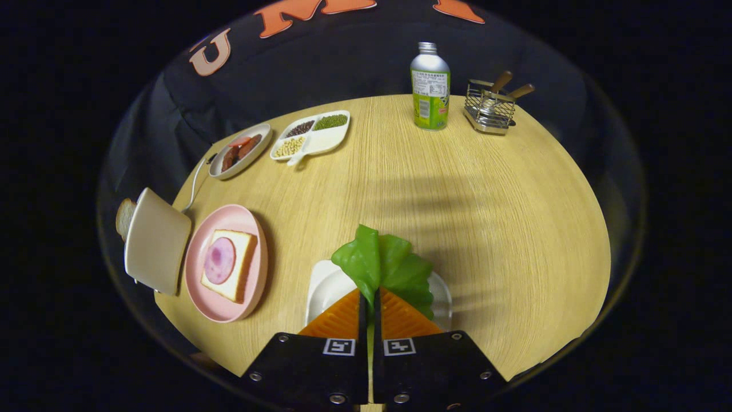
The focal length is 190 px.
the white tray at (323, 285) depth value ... 179 millimeters
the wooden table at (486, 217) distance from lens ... 188 millimeters
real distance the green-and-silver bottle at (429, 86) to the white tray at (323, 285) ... 333 millimeters
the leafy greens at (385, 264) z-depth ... 151 millimeters
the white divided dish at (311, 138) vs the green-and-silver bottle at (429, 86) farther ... the white divided dish
